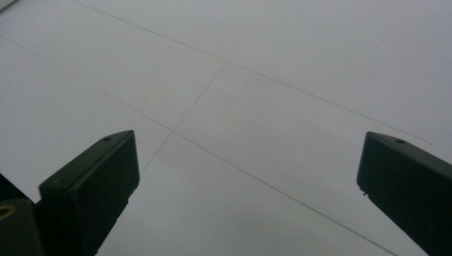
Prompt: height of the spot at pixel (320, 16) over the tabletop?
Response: Its height is 0 millimetres.

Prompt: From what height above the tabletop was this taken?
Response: The camera is at 182 millimetres.

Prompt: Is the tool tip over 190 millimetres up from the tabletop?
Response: no

